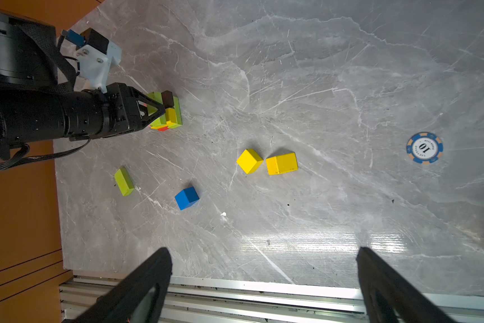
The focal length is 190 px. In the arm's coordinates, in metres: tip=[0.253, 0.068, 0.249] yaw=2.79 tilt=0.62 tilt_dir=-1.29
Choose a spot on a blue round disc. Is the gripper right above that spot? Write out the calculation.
Blue round disc: pixel (424, 147)
Where the gripper would land: (316, 184)
Error right in the picture ≈ 0.144 m
Error up in the picture ≈ 0.054 m
Picture right, in the arm's axes = (cos(yaw), sin(yaw)) = (cos(2.79), sin(2.79)) = (-0.939, 0.344)
Picture up, in the arm's axes = (-sin(yaw), cos(yaw)) = (-0.344, -0.939)
Move = error right × picture right + error up × picture up = 0.144 × (-0.939, 0.344) + 0.054 × (-0.344, -0.939) = (-0.154, -0.001) m
Goal = tip + move = (0.253, 0.068) + (-0.154, -0.001) = (0.099, 0.067) m
Length of the move = √((-0.154)² + (-0.001)²) = 0.154 m
Lined up (within 0.02 m)? 0.154 ≥ 0.02, so no
